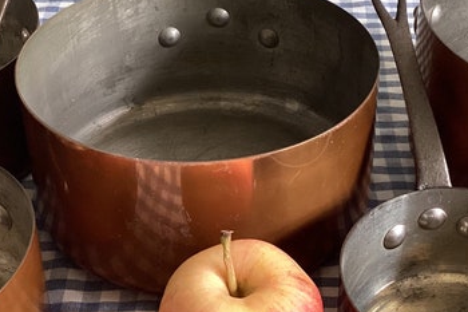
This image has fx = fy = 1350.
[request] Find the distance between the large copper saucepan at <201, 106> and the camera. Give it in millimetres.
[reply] 755mm.
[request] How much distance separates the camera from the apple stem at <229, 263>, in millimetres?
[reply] 554mm.
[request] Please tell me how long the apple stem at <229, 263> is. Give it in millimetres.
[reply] 27mm.
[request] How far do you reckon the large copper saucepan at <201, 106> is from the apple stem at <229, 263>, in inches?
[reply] 8.4in.
